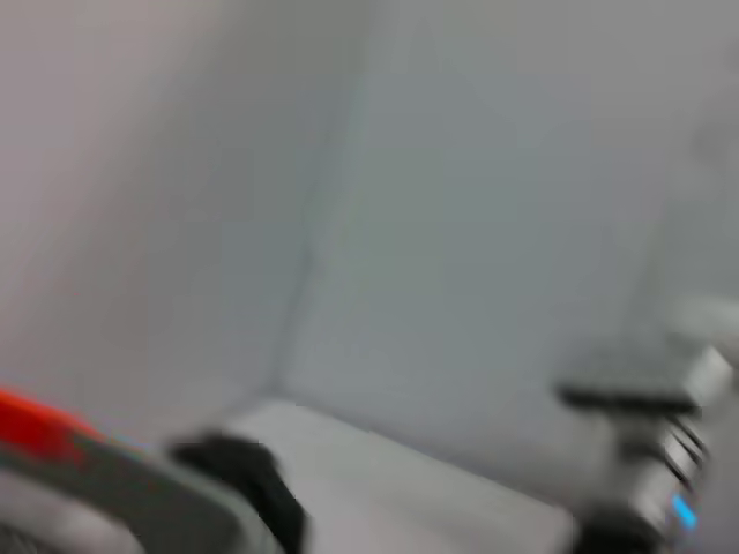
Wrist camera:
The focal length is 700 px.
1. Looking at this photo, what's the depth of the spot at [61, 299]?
50.0 cm
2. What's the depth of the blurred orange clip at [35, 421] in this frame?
34.6 cm
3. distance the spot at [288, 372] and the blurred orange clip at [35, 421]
58.2 cm
